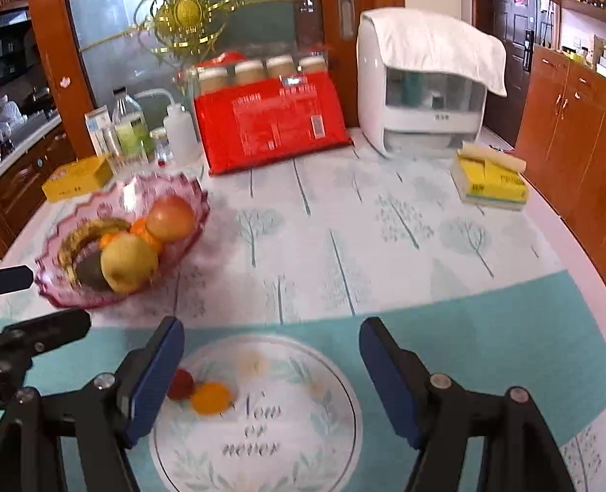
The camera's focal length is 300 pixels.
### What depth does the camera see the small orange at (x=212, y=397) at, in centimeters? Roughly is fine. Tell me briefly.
The small orange at (x=212, y=397) appears at a camera distance of 23 cm.

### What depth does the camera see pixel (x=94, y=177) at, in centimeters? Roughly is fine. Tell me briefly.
Pixel (x=94, y=177) appears at a camera distance of 52 cm.

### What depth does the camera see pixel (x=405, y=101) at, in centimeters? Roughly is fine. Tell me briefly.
Pixel (x=405, y=101) appears at a camera distance of 47 cm.

